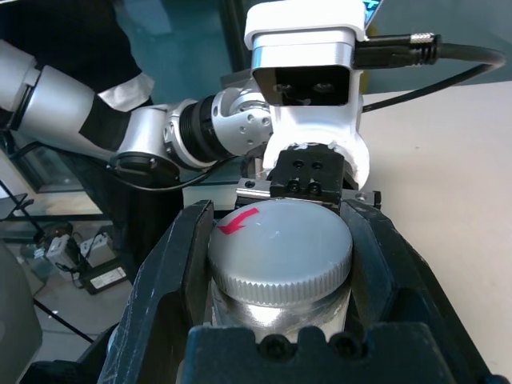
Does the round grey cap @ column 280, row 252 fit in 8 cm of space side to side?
Yes

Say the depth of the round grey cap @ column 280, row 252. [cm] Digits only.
10.8

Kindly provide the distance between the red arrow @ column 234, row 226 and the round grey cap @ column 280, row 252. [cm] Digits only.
2.3

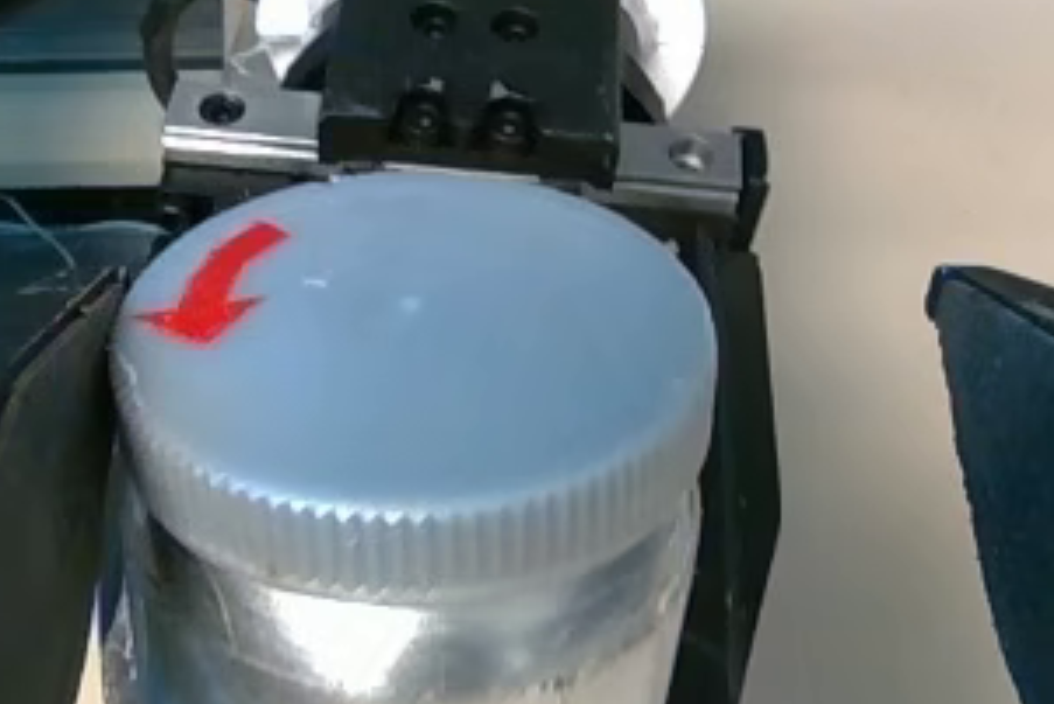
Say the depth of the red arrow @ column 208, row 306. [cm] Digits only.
11.8

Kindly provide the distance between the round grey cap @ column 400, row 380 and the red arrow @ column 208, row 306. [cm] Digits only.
2.0

